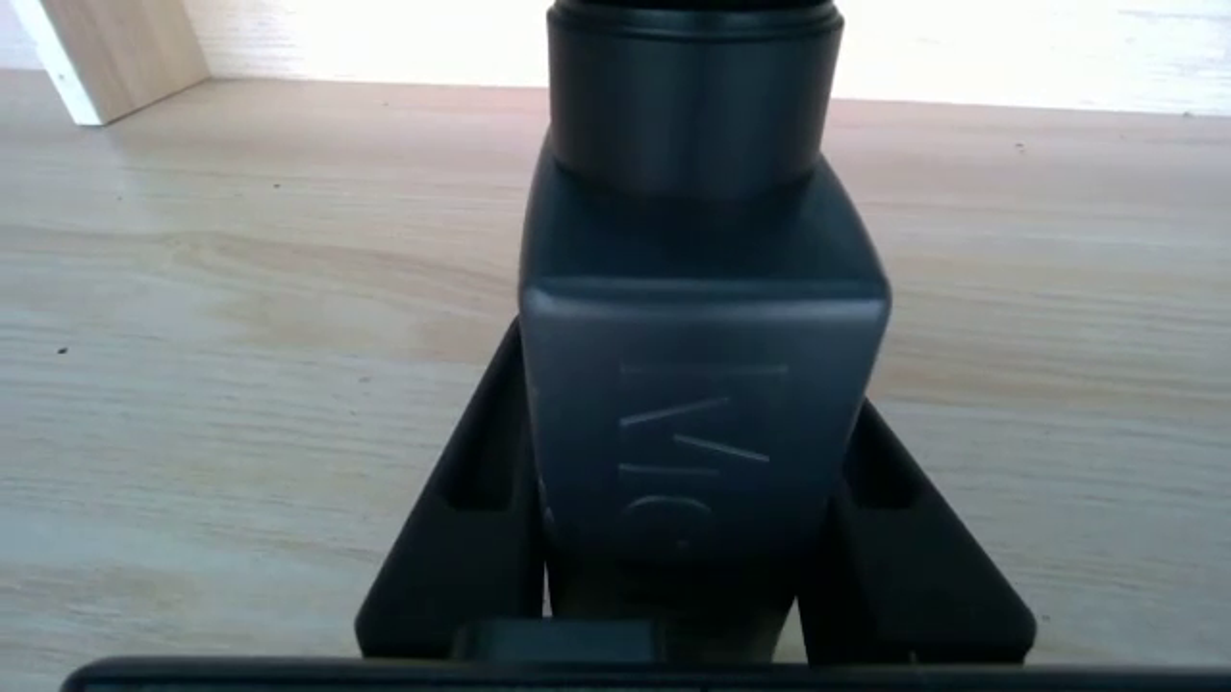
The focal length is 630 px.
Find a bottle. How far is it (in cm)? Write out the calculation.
Location: (703, 291)
Edges: (520, 282), (887, 282)
Size in the image = 887 - 520 = 367 px
True size: about 3.6 cm
Depth = focal length * true size / size in the image = 630 * 3.6 / 367 = 6.2 cm
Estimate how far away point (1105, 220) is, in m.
0.275
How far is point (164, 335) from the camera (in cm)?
22.5
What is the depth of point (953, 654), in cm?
6.5
